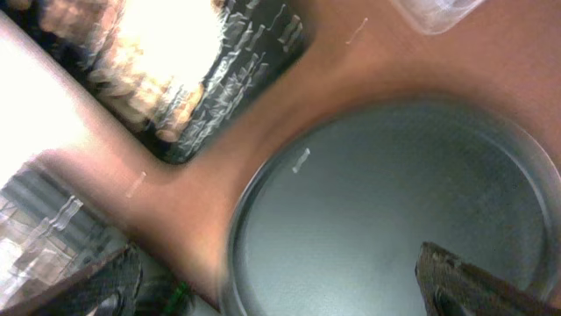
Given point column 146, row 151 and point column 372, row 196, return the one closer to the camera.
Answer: point column 146, row 151
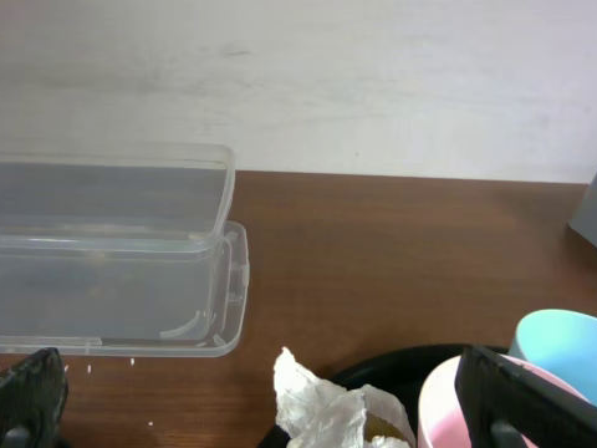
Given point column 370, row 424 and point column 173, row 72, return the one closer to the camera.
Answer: point column 370, row 424
